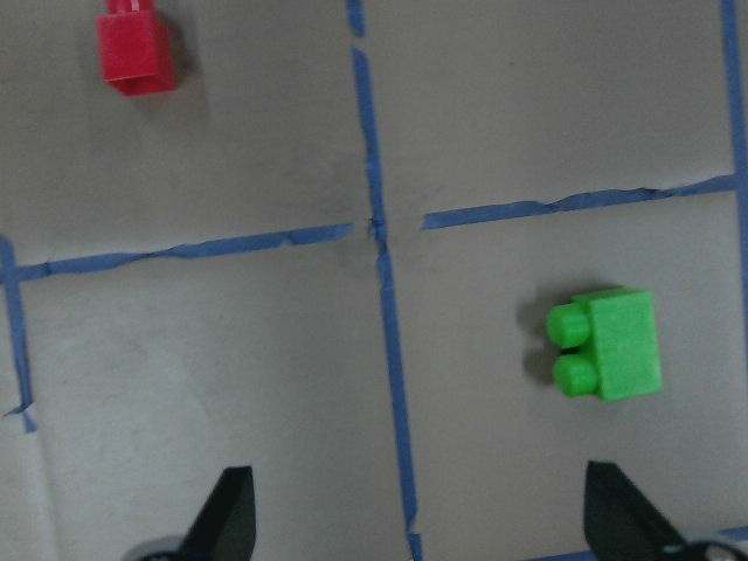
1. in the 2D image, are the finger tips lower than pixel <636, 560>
no
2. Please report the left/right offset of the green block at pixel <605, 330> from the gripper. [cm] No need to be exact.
right: 12
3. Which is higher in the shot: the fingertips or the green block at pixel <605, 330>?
the green block at pixel <605, 330>
